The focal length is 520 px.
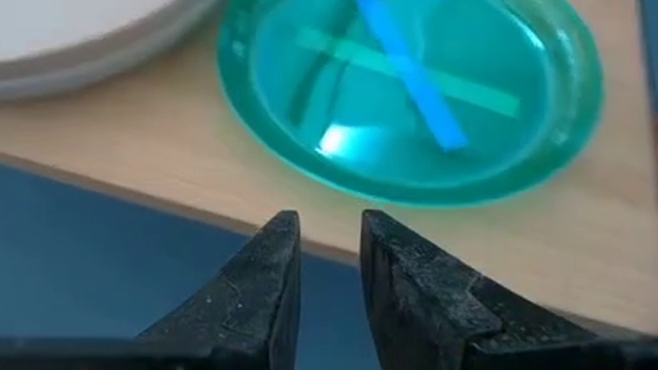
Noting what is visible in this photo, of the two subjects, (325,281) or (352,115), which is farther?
(325,281)

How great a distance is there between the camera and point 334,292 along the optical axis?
0.318 meters

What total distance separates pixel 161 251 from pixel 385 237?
0.854 ft

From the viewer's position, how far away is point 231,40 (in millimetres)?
209

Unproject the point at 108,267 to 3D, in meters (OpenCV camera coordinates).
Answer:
(-0.138, 0.052, 0.314)

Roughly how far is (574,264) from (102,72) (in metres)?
0.183

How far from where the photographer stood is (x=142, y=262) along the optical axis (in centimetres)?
31.8

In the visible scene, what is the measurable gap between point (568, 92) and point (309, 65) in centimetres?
10.4

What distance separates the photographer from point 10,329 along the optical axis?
0.290 m

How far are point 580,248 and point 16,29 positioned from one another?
247 millimetres

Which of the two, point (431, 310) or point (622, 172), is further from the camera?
point (622, 172)

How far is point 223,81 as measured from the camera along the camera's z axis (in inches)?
7.71

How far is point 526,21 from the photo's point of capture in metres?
0.231

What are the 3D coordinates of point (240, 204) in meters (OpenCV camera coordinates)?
(-0.032, 0.007, 0.183)

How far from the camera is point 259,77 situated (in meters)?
0.208

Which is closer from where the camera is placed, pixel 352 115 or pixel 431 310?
pixel 431 310

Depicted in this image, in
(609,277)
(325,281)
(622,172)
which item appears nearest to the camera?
(609,277)

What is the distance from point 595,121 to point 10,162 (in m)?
0.223

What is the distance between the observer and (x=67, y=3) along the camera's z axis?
0.748 feet

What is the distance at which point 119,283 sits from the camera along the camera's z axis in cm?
31.0

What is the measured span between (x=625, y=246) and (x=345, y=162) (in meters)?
0.100

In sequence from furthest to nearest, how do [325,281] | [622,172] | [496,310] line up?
[325,281]
[622,172]
[496,310]

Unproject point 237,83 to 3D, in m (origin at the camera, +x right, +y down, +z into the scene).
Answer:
(-0.036, -0.040, 0.199)
